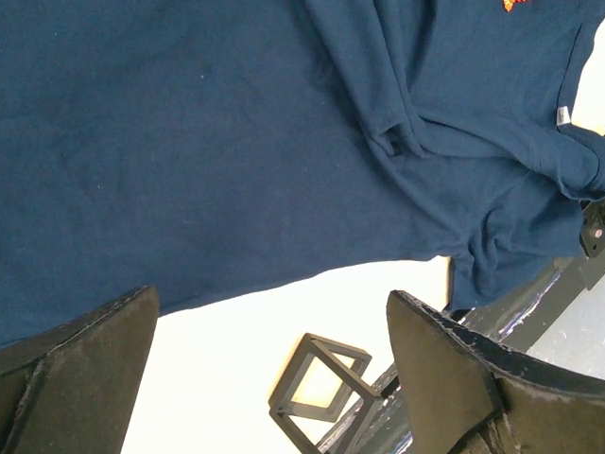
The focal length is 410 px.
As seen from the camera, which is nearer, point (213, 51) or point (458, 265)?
point (213, 51)

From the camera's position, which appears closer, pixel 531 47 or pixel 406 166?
pixel 406 166

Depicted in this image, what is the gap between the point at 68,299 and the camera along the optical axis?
237 millimetres

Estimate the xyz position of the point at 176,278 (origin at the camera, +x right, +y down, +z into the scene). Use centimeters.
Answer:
(-8.2, 3.3, 26.2)

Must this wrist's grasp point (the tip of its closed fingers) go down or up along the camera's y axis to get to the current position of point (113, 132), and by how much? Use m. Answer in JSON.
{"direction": "up", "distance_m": 0.077}

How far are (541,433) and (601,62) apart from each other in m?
0.44

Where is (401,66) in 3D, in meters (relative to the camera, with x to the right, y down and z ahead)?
(0.062, -0.101, 0.259)

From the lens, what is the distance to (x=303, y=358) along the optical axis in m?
0.31

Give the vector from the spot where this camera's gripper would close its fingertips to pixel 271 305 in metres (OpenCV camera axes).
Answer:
(-0.012, 0.034, 0.156)

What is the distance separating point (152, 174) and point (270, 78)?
0.302 ft

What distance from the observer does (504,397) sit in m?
0.07

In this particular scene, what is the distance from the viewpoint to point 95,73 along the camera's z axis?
210mm

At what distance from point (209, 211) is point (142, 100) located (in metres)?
0.08

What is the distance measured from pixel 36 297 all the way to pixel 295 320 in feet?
0.57

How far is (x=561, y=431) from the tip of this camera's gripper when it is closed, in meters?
0.10

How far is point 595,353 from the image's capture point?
0.52m

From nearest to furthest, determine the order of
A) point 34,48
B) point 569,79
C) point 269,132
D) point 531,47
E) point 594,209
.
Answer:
point 34,48
point 269,132
point 531,47
point 569,79
point 594,209

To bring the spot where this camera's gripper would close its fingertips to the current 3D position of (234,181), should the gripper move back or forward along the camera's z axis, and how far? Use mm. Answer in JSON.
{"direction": "forward", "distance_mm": 113}

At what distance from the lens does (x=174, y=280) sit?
262 millimetres

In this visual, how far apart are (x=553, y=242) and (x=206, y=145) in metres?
0.34

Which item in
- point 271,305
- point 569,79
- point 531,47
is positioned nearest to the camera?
point 271,305

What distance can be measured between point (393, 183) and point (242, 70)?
5.51 inches

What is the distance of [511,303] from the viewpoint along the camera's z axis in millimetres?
420

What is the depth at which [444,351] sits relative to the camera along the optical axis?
0.09 metres

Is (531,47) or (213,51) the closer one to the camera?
(213,51)

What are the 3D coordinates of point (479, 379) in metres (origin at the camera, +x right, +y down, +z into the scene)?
(0.033, 0.029, 0.076)

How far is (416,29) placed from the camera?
0.28 m
